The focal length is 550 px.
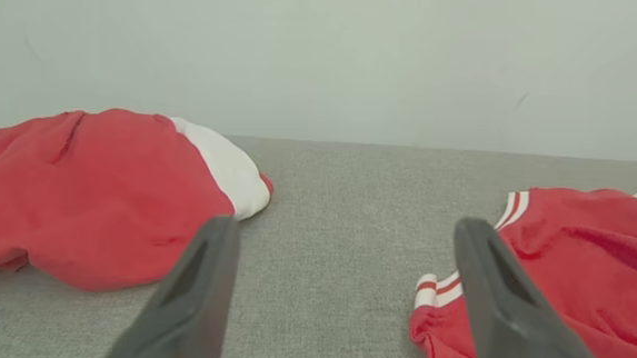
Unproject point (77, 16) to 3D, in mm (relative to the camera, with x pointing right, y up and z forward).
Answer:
(-280, 189, 637)

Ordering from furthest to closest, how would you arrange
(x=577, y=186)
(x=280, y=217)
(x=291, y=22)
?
(x=291, y=22) → (x=577, y=186) → (x=280, y=217)

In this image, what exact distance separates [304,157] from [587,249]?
0.23 meters

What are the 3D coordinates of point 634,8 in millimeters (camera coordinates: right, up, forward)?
(371, 201, 630)

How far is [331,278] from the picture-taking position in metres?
0.30

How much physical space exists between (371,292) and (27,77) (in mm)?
570

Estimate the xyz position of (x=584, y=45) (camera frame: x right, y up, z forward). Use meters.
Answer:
(0.320, 0.161, 0.648)

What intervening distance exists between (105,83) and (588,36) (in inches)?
23.12

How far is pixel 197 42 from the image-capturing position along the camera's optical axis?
649mm

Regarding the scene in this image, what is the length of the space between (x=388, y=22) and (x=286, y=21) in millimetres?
119

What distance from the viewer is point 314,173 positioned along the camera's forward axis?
420 mm

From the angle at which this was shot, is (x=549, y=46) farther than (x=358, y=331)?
Yes

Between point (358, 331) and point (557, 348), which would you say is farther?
point (358, 331)

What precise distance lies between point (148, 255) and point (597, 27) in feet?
1.94

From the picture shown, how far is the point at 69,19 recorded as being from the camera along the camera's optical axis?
2.094 feet

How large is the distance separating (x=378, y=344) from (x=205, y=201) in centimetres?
13.3

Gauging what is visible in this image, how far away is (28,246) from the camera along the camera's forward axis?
26.4 cm

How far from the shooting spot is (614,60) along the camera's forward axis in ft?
2.14

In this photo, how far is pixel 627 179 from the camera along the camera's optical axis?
454 millimetres

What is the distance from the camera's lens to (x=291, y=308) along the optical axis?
0.28 metres

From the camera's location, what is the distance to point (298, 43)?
64.9cm

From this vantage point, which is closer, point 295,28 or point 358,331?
point 358,331

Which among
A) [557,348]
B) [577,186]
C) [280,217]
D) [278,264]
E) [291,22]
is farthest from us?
[291,22]
